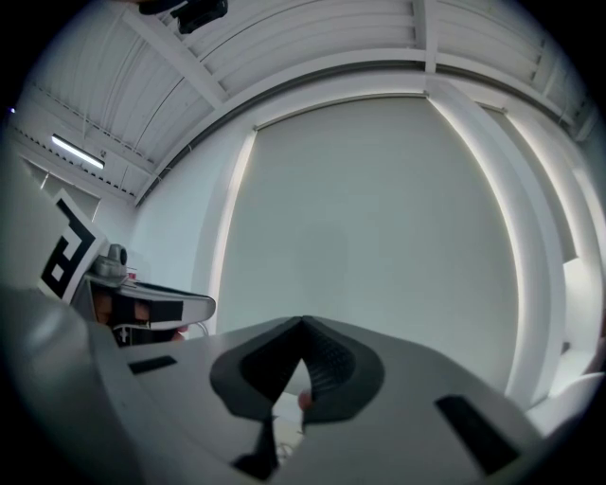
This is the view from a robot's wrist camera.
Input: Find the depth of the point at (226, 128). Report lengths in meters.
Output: 1.014
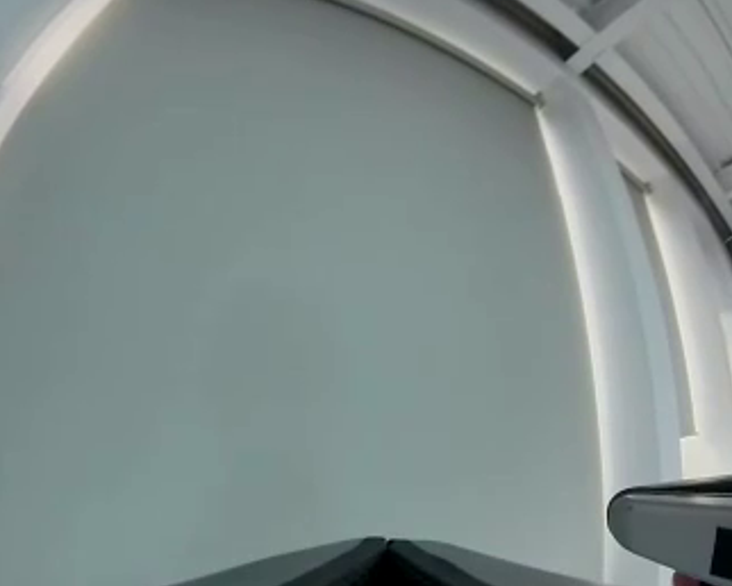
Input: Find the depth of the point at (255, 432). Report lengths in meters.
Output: 0.451
